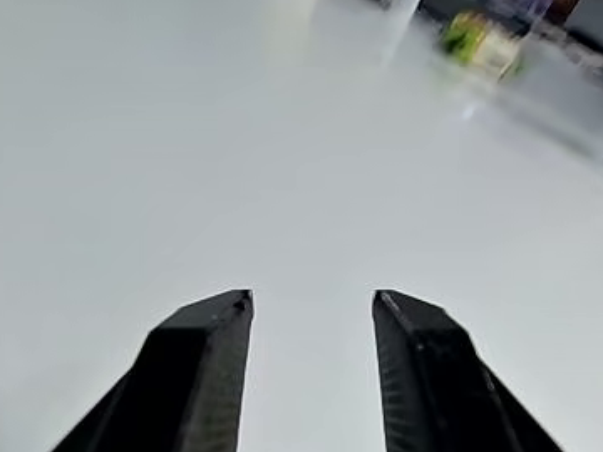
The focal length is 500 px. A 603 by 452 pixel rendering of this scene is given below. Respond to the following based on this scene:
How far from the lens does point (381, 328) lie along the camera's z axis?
94 mm

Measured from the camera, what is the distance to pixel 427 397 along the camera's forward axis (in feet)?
0.20

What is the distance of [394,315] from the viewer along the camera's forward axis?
0.08 m

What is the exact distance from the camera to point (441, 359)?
0.223ft

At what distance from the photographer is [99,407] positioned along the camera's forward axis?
63 millimetres

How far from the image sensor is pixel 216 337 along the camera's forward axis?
74 millimetres

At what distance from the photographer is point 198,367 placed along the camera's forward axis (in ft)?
0.22

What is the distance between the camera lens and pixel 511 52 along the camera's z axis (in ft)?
2.19
